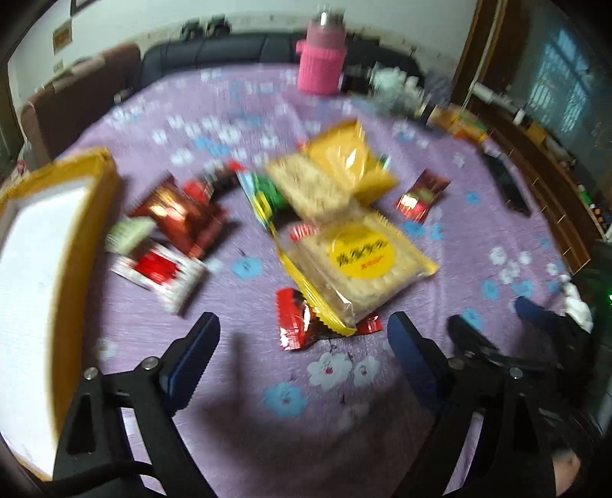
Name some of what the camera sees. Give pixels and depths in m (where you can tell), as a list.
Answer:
- golden bag [352, 161]: 0.168 m
- yellow box [42, 261]
- pale biscuit pack [310, 188]: 0.158 m
- small red packet [297, 322]: 0.126 m
- large yellow-edged cracker pack [360, 264]: 0.133 m
- green packet [264, 195]: 0.166 m

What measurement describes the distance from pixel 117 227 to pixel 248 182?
110 mm

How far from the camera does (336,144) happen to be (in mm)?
176

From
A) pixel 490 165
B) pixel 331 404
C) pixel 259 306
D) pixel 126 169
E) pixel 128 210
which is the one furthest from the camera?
pixel 490 165

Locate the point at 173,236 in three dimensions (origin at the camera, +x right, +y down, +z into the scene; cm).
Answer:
(-8.9, -1.1, 14.3)

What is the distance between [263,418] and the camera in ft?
0.341

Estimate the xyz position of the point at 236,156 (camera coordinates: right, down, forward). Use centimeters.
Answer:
(-7.1, -10.1, 22.5)

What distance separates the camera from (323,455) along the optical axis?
0.094 metres

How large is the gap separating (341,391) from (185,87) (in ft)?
1.891

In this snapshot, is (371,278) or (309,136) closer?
(371,278)

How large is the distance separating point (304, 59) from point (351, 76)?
112 mm

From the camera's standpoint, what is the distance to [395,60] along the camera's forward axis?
0.968 metres

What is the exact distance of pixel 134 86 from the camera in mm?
905

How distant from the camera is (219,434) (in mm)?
94

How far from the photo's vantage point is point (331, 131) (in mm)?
183

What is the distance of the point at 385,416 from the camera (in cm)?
10.9

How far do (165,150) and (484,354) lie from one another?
341mm

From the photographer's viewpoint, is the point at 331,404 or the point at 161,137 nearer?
the point at 331,404
